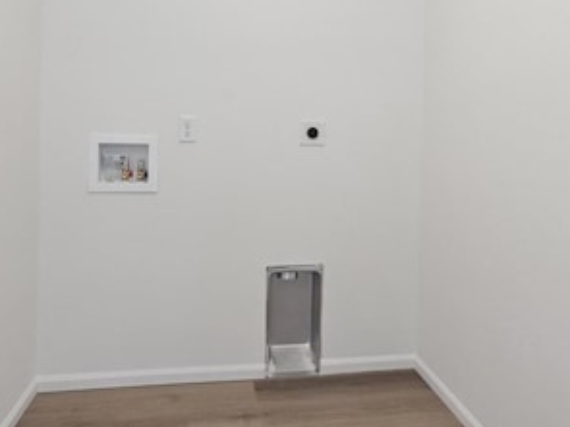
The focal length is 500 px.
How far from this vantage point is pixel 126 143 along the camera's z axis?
7.20 feet

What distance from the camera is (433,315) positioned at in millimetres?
2362

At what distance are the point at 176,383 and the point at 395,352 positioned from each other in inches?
41.2

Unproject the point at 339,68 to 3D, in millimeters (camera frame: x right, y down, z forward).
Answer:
(261, -699, 2271)

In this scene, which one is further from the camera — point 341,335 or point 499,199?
point 341,335

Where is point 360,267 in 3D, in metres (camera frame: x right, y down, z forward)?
(0.37, 0.24, 2.46)

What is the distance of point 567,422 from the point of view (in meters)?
1.53

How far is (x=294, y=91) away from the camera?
2261mm

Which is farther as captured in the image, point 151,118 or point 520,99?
point 151,118

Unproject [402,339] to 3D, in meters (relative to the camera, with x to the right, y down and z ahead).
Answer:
(0.59, 0.60, 2.56)

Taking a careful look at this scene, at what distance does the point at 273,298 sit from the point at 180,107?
100cm

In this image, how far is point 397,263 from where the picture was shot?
249 centimetres

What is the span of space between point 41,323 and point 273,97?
4.65ft

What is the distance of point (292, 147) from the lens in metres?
2.31

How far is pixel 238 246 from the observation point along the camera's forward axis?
236cm

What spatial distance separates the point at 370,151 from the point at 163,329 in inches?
49.5

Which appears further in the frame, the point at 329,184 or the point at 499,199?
the point at 329,184

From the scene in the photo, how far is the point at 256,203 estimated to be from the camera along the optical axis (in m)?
2.33

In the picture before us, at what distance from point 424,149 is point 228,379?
55.7 inches

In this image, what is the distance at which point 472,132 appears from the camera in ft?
6.32

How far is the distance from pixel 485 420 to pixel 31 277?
1.89 metres
